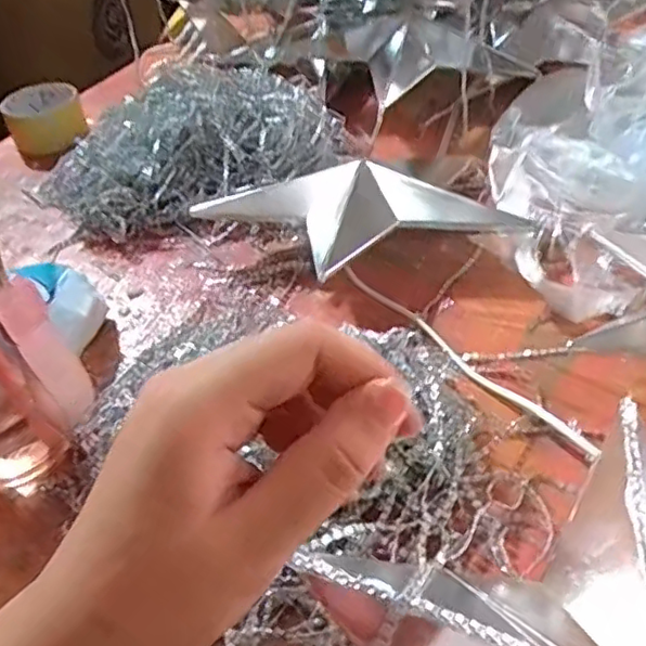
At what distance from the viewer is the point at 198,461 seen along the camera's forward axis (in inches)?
7.12

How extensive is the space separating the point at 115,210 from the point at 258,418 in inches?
18.80

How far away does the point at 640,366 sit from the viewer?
16.71 inches

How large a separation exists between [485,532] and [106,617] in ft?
0.720

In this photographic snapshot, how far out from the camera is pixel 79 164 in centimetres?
65.1

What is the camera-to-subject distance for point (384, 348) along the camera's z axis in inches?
15.78

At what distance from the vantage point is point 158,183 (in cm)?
62.8

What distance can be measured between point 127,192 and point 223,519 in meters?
0.494

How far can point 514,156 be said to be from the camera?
59.7 centimetres

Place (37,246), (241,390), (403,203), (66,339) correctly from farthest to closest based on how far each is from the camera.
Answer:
(37,246) > (403,203) > (66,339) > (241,390)

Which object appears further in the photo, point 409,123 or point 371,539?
point 409,123

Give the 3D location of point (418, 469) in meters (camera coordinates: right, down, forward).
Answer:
(0.054, 0.082, 0.382)

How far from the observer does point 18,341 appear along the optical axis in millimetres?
350

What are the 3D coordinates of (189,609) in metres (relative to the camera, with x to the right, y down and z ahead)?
(-0.037, 0.080, 0.189)

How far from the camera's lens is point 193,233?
0.605 metres

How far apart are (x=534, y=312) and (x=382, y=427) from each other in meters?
0.315

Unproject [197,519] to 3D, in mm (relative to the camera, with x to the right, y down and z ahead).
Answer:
(-33, 52, 180)

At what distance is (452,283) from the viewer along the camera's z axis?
512 mm

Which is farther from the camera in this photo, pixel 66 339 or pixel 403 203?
pixel 403 203

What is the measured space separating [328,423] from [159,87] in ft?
1.967

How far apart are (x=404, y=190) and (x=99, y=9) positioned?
220.0 centimetres

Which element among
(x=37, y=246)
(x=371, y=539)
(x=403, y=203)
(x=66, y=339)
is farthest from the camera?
(x=37, y=246)

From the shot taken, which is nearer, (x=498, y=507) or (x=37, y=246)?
(x=498, y=507)
